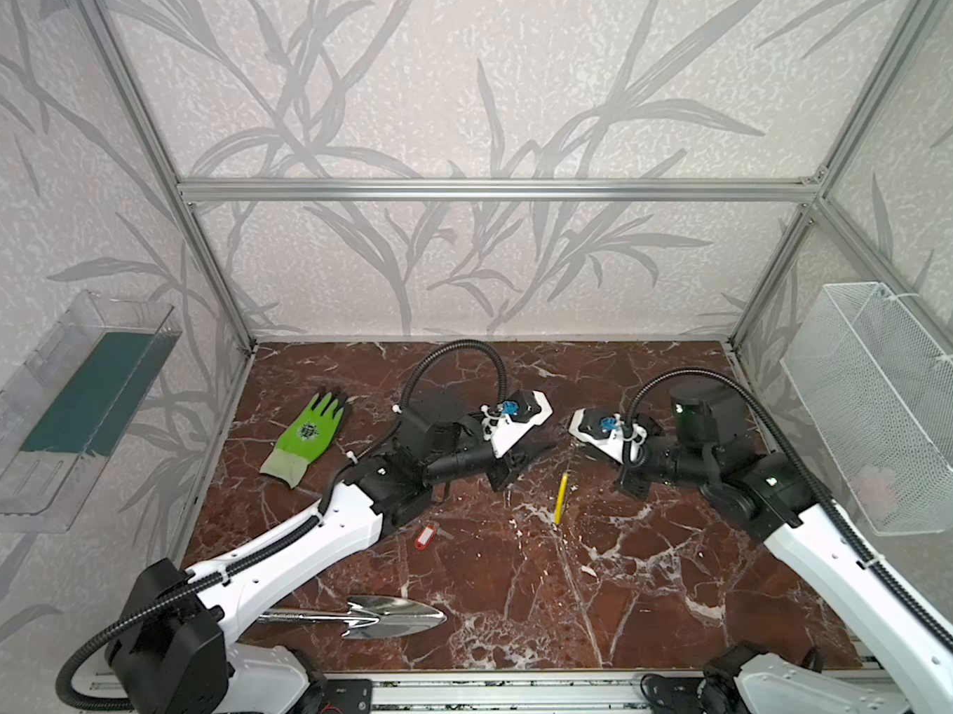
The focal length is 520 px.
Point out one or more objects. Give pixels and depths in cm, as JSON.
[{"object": "small red key cap", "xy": [429, 533], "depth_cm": 92.6}, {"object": "green work glove", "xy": [308, 436], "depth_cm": 104.8}, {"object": "aluminium base rail", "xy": [435, 708], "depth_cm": 76.6}, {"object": "silver garden trowel", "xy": [364, 617], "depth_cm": 83.7}]
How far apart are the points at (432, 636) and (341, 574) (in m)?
0.187
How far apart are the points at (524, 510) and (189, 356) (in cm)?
73.8
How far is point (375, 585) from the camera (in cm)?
87.2
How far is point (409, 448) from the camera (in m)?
0.581
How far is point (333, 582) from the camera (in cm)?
87.6
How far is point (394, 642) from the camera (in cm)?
81.5
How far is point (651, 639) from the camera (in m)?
0.825
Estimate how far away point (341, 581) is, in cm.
87.9
